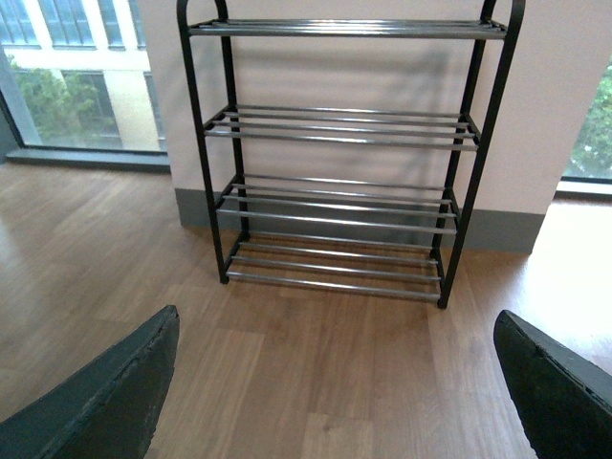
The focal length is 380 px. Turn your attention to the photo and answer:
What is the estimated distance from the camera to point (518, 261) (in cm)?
94.5

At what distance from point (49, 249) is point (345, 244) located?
0.779 metres

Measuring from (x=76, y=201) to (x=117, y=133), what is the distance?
38.5 cm

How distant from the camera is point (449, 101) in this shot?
782mm

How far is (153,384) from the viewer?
0.275ft

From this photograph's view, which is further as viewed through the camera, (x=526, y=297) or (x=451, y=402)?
(x=526, y=297)

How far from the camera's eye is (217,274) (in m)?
0.902

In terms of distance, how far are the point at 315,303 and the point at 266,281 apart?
0.429 ft

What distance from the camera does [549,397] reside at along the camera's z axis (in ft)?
0.258

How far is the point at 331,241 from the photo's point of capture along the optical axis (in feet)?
3.340

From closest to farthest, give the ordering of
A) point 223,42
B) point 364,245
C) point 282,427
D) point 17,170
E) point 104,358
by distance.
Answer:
point 104,358 < point 282,427 < point 223,42 < point 364,245 < point 17,170

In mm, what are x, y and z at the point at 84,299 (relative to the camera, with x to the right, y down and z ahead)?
(-489, 145, 833)

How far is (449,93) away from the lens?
771 mm

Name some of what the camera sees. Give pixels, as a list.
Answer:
- rack (339,154)

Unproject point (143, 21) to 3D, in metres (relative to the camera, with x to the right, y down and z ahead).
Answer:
(-0.333, -0.436, 0.772)

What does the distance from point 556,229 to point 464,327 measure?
0.553 meters

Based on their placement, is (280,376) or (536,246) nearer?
(280,376)

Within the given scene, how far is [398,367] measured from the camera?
0.681 m
